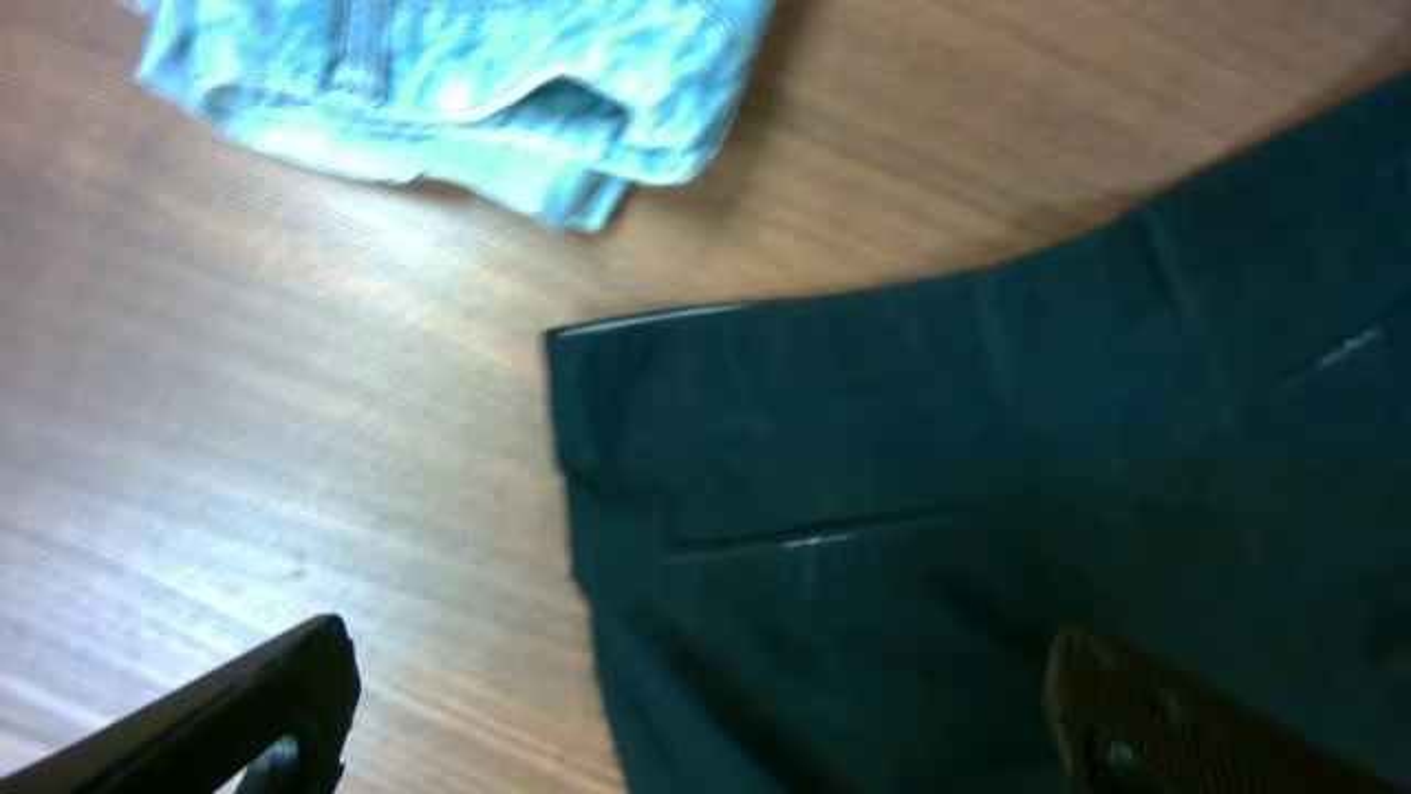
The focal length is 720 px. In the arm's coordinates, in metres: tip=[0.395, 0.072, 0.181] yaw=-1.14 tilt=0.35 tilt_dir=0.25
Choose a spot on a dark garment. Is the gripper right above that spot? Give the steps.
Dark garment: at (905, 473)
Going straight down, the gripper lands at: (672, 430)
Gap right in the picture: about 0.096 m
Gap up in the picture: about -0.018 m
Picture right, in the arm's axes = (cos(yaw), sin(yaw)) = (cos(-1.14), sin(-1.14)) = (0.418, -0.909)
Picture up, in the arm's axes = (-sin(yaw), cos(yaw)) = (0.909, 0.418)
Move = gap right * picture right + gap up * picture up = 0.096 * (0.418, -0.909) + (-0.018) * (0.909, 0.418) = (0.024, -0.095) m
Goal = tip + move = (0.395, 0.072) + (0.024, -0.095) = (0.419, -0.023) m
Distance to move = sqrt(0.024^2 + (-0.095)^2) = 0.098 m
Lined up (within 0.02 m)? 0.098 >= 0.02, so no
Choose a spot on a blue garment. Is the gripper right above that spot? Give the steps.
Blue garment: at (369, 106)
Going straight down, the gripper lands at: (672, 430)
Gap right in the picture: about -0.098 m
Gap up in the picture: about 0.112 m
Picture right, in the arm's axes = (cos(yaw), sin(yaw)) = (cos(-1.14), sin(-1.14)) = (0.418, -0.909)
Picture up, in the arm's axes = (-sin(yaw), cos(yaw)) = (0.909, 0.418)
Move = gap right * picture right + gap up * picture up = -0.098 * (0.418, -0.909) + 0.112 * (0.909, 0.418) = (0.061, 0.136) m
Goal = tip + move = (0.395, 0.072) + (0.061, 0.136) = (0.456, 0.208) m
Distance to move = sqrt(0.061^2 + 0.136^2) = 0.149 m
Lined up (within 0.02 m)? 0.149 >= 0.02, so no
